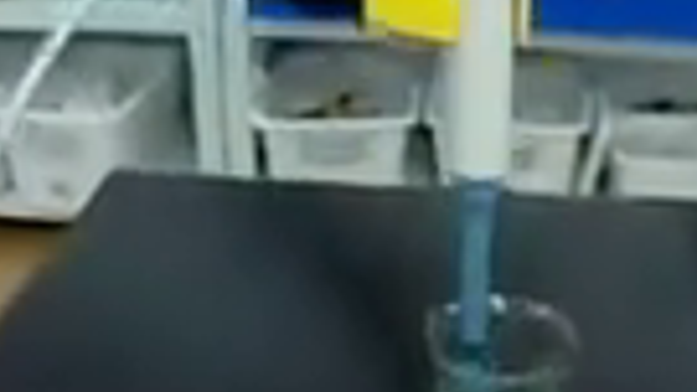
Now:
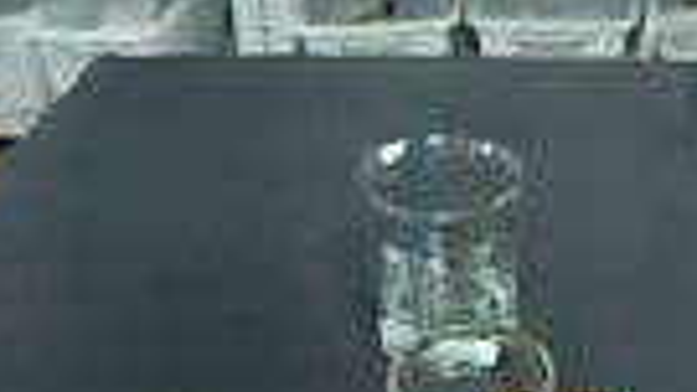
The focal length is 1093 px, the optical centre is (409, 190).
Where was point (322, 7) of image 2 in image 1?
[280, 100]
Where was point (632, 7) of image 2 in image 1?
[585, 112]
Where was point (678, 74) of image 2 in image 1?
[675, 214]
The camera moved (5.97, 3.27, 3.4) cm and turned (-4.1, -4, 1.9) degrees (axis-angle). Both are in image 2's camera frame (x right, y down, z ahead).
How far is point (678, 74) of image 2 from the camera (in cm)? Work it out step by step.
Match in image 1: (675, 214)
Lens distortion: too large to triangulate
Depth by eye ≈ 70.3 cm
